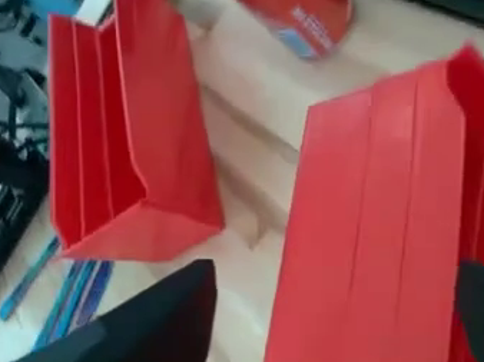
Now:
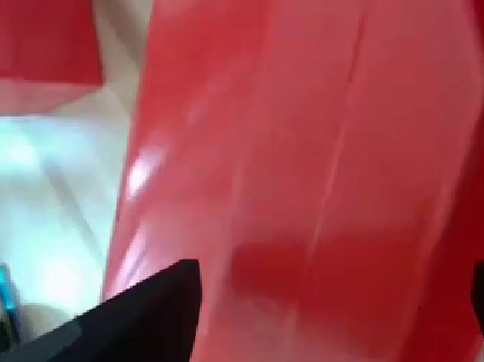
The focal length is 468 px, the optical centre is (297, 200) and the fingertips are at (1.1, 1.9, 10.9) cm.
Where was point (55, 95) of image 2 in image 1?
[197, 237]
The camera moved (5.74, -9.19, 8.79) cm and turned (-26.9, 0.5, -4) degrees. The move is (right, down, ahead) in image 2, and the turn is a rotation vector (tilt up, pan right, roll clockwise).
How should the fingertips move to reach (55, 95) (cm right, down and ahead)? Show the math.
Match in image 1: (197, 237)
Lens distortion: small
With the camera's turn undone = (197, 237) rotated by (26.9, -0.5, 4) degrees = (190, -1)
Disparity in x = 190 - 55 = 135 px
Pixels from centre = 190 - 297 = -107 px
Depth = (focal length * move right - pixels from centre * move ahead) / disparity = (468 * 5.74 - (-107) * 8.79) / 135 = (2686.32 - (-940.53)) / 135 = 3626.85 / 135 = 26.9 cm
Right of the camera = (x - centre x) * depth / focal length = (55 - 297) * 26.9 / 468 = -13.9 cm
Down from the camera = (y - centre y) * depth / focal length = (95 - 200) * 26.9 / 468 = -6.0 cm
From the fingertips = (right, down, depth) - fingertips = (-13.9, -6.0, 26.9) - (1.1, 1.9, 10.9) = (-15.0, -7.9, 16.0) cm
Would closing now pinch that exact spot? no
